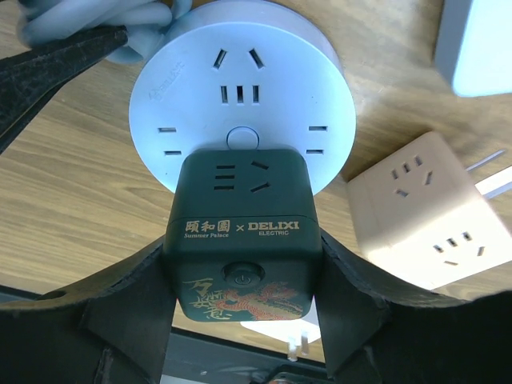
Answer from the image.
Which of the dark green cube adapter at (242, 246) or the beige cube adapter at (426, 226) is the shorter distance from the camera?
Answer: dark green cube adapter
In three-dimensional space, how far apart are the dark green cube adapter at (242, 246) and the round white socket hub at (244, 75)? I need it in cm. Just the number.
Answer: 6.5
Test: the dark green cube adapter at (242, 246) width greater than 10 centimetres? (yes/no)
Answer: no
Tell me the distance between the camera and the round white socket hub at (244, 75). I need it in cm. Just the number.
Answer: 12.2
